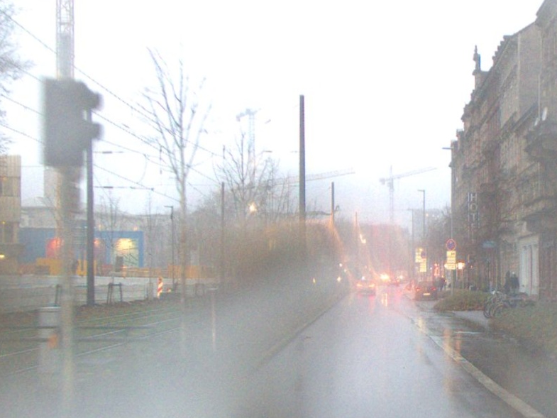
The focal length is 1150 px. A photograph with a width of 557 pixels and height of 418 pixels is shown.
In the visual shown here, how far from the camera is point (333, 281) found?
5464 centimetres

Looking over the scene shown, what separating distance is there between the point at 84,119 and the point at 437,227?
55038 mm

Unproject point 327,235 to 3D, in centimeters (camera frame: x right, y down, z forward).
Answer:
(235, 122, 5471)

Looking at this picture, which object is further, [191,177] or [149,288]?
[149,288]

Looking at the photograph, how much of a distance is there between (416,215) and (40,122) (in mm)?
55344

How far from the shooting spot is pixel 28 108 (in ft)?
34.4

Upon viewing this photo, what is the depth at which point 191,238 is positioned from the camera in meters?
20.1

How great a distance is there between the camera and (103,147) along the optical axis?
10479 millimetres

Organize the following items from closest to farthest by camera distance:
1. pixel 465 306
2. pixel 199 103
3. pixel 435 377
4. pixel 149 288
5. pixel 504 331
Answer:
1. pixel 199 103
2. pixel 504 331
3. pixel 465 306
4. pixel 435 377
5. pixel 149 288

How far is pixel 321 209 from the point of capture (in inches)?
2164

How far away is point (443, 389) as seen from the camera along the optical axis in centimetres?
6393

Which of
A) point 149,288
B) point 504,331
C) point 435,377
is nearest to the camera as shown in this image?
point 504,331

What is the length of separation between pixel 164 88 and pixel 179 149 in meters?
1.02

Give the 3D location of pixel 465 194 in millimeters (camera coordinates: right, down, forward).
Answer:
(10540, -810, 64335)

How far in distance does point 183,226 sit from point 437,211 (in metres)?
45.8

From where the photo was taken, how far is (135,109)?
64.5 ft

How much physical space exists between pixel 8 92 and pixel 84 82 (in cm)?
6126

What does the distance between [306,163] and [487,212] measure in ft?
46.4

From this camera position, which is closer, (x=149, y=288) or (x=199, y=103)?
(x=199, y=103)

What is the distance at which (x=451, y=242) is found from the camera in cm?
6428

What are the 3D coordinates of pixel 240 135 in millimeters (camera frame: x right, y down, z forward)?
(-942, -1804, 30172)

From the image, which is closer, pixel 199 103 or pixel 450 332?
pixel 199 103

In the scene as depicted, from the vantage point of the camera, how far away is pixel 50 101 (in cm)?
1055
